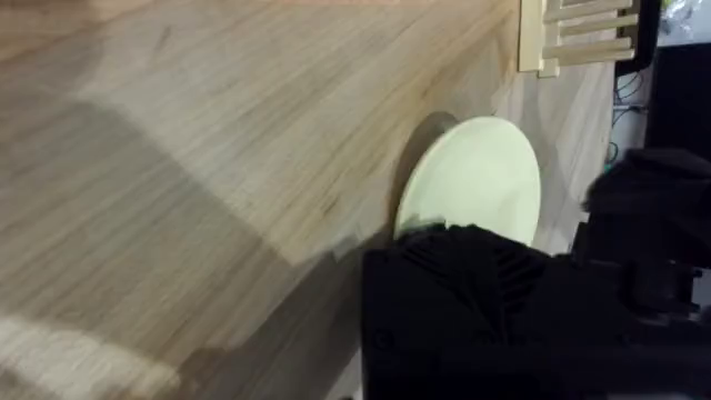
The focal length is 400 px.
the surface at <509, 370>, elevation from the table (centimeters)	7.8
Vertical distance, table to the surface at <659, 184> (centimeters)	10.0
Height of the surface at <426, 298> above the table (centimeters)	4.9
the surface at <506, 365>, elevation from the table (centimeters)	7.8
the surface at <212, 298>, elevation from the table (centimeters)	0.0
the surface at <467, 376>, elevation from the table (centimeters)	7.2
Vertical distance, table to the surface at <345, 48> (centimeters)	0.0
